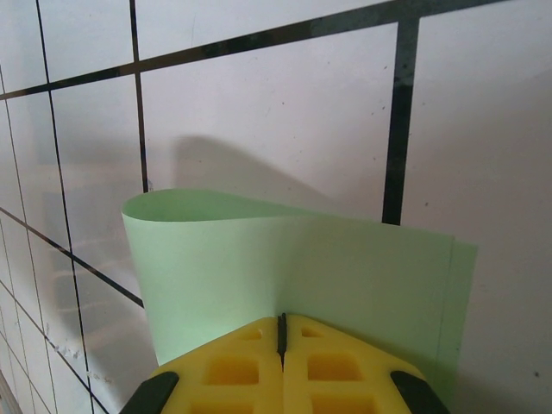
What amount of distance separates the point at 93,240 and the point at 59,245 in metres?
0.061

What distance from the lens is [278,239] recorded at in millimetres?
87

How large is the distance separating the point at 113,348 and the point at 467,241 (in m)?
0.194

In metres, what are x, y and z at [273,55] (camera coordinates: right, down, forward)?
(0.000, -0.038, 0.082)

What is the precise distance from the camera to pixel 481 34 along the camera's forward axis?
0.054m

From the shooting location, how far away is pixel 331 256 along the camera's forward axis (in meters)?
0.080

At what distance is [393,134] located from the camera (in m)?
0.067

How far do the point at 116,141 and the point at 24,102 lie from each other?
0.130 meters

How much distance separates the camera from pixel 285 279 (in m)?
0.088

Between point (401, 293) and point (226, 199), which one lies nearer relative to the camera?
point (401, 293)

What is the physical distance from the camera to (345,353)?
0.070 metres

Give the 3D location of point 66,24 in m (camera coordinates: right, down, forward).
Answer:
(-0.098, -0.088, 0.159)

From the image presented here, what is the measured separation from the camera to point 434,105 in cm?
6.1

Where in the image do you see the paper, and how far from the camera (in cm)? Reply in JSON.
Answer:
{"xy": [293, 259], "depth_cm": 8.6}

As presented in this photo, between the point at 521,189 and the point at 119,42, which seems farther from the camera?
the point at 119,42

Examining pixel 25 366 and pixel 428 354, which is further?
pixel 25 366

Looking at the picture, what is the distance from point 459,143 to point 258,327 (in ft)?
0.193

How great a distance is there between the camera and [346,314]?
0.263 feet
